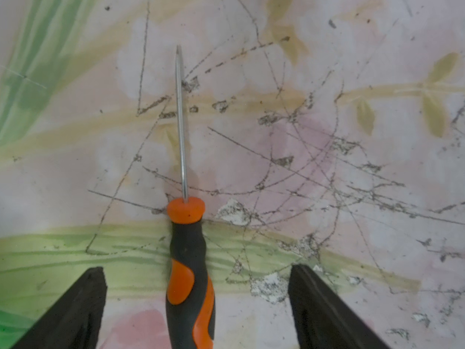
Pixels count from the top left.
> If the hand keeps moving straight where it points, how far until the fingertips are level with the screwdriver at (190, 292)? Reply in plain English.
The approach-axis offset between the TCP and the screwdriver at (190, 292) is 0.015 meters.
> Measure the sideways offset of the screwdriver at (190, 292) from the jaws. Reply in plain English.
The TCP must translate sideways to align with the screwdriver at (190, 292), by 0.004 meters left.
> Measure how far the screwdriver at (190, 292) sits above or below the gripper's centerline in the wrist view. Reply in plain English.
In the eye-in-hand camera, the up/down gap between the gripper's aim and the screwdriver at (190, 292) is 0.030 meters down.
